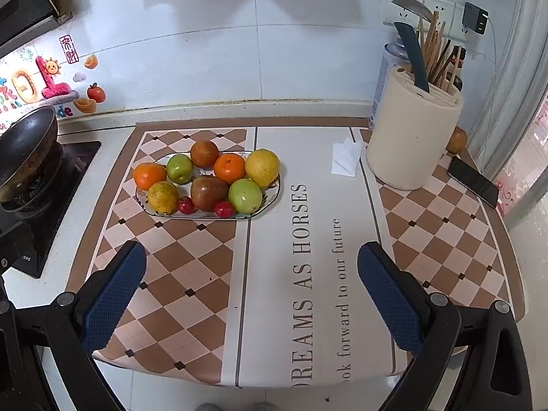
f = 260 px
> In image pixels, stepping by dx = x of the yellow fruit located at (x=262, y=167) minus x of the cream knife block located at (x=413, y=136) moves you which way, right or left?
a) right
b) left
b
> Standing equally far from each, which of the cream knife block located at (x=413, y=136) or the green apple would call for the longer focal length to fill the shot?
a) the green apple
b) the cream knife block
a
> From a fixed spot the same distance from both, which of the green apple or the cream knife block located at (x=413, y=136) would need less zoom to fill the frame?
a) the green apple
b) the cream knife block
b
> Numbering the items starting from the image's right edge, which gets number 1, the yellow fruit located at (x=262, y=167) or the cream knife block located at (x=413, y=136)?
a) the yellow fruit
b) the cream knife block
b
